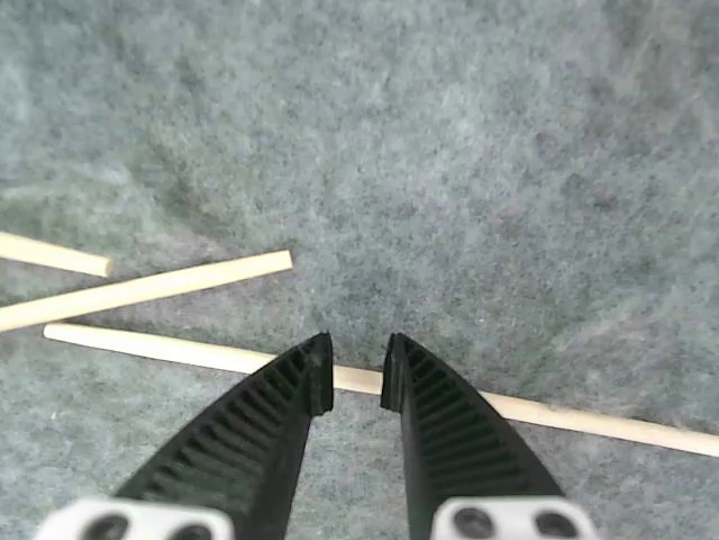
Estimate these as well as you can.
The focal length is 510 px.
Query: So how far is the surface at [570, 351] from the surface at [103, 368] (cm)? Digits only.
Result: 12.4
Query: I want to know how far the surface at [103, 368] is from the camera. Report lengths in cm. Digits only.
Result: 13.3
Query: depth from camera for the surface at [534, 392]
Report lengths in cm. Digits only.
Result: 14.1
Query: what is distance of the surface at [449, 120] to the camera
Report lengths in cm. Digits only.
Result: 12.2
Query: What distance is the surface at [570, 351] from the camera at (cm)? Digits only.
Result: 13.9
